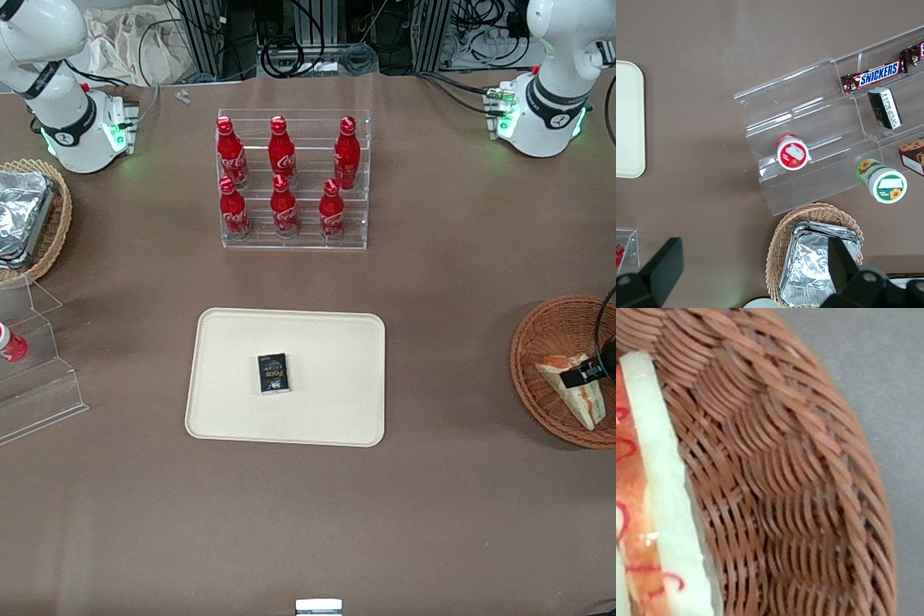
The estimated depth of the sandwich at (619, 612) from the camera is 15.3 cm.
The estimated depth of the point at (826, 446) from the camera is 20.1 cm.
The estimated depth of the point at (721, 506) from the camera is 24.0 cm.
The estimated depth of the point at (724, 496) from the camera is 24.1 cm.
The estimated depth of the point at (627, 310) from the camera is 19.7 cm.
The estimated depth of the point at (709, 586) from the camera is 16.5 cm.
In camera coordinates, the point at (912, 473) has a depth of 27.1 cm.
